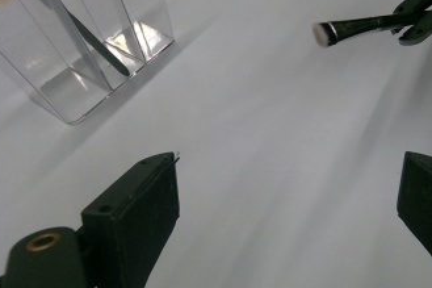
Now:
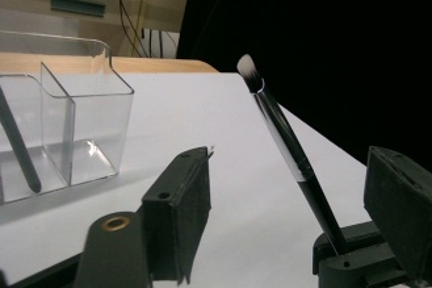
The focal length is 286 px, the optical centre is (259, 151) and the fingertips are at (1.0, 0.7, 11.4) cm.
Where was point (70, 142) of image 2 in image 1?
[129, 26]
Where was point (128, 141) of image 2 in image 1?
[169, 7]
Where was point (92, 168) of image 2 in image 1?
[153, 43]
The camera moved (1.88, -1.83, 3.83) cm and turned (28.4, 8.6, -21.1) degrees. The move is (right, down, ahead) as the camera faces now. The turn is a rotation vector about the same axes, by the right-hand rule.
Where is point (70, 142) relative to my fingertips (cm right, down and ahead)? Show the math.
Same point in image 1: (129, 26)
Lens distortion: small
Corrected for the turn = (129, 26) rotated by (-28.4, -8.6, 21.1) degrees = (121, 126)
Disparity in x = 121 - 70 = 51 px
Pixels from centre = 121 - 259 = -138 px
Depth = (focal length * move right - pixels from centre * move ahead) / disparity = (286 * 1.88 - (-138) * 3.83) / 51 = (537.68 - (-528.54)) / 51 = 1066.22 / 51 = 20.9 cm
Right of the camera = (x - centre x) * depth / focal length = (70 - 259) * 20.9 / 286 = -13.8 cm
Down from the camera = (y - centre y) * depth / focal length = (142 - 151) * 20.9 / 286 = -0.7 cm
Offset = (right, down, depth) - fingertips = (-13.8, -0.7, 20.9) - (1.0, 0.7, 11.4) = (-14.8, -1.4, 9.5) cm
Is that point where the fingertips would close? no
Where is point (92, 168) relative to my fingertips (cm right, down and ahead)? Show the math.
Same point in image 1: (153, 43)
Lens distortion: small
Corrected for the turn = (153, 43) rotated by (-28.4, -8.6, 21.1) degrees = (134, 148)
Disparity in x = 134 - 92 = 42 px
Pixels from centre = 134 - 259 = -125 px
Depth = (focal length * move right - pixels from centre * move ahead) / disparity = (286 * 1.88 - (-125) * 3.83) / 42 = (537.68 - (-478.75)) / 42 = 1016.43 / 42 = 24.2 cm
Right of the camera = (x - centre x) * depth / focal length = (92 - 259) * 24.2 / 286 = -14.1 cm
Down from the camera = (y - centre y) * depth / focal length = (168 - 151) * 24.2 / 286 = 1.4 cm
Offset = (right, down, depth) - fingertips = (-14.1, 1.4, 24.2) - (1.0, 0.7, 11.4) = (-15.1, 0.7, 12.8) cm
Is that point where the fingertips would close? no
